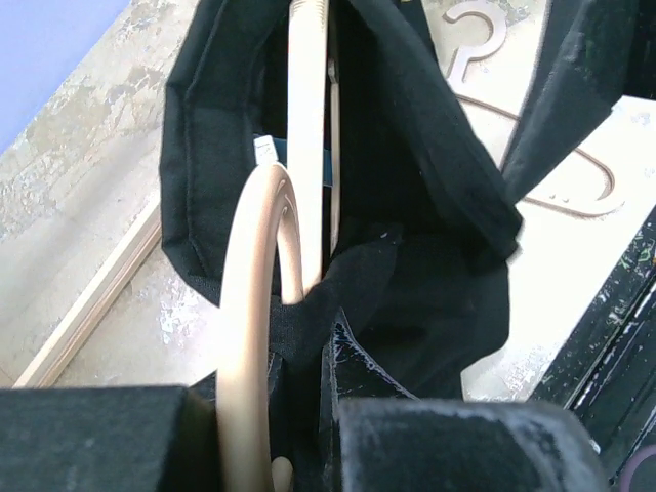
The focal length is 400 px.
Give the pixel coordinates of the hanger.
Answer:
(244, 308)

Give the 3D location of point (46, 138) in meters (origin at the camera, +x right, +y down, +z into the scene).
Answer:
(-0.384, -0.148, 0.528)

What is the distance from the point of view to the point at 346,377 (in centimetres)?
8.3

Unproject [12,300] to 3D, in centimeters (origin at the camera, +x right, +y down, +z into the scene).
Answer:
(-39.9, 6.4, 49.0)

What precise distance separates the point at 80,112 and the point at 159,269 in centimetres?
25.2

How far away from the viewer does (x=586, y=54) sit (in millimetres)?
128

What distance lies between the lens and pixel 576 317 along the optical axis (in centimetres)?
41.4

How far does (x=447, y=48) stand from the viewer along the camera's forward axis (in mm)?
485

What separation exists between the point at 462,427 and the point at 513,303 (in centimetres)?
43.3

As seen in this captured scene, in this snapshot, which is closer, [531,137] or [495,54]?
[531,137]

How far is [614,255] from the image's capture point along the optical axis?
421 mm

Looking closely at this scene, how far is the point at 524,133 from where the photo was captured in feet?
0.43

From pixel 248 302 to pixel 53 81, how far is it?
640mm

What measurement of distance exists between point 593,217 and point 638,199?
0.169ft

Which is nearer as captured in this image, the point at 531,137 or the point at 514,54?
the point at 531,137

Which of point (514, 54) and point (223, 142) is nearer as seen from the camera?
point (223, 142)

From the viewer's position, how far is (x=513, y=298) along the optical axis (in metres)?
0.42

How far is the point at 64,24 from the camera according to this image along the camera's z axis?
19.98 inches
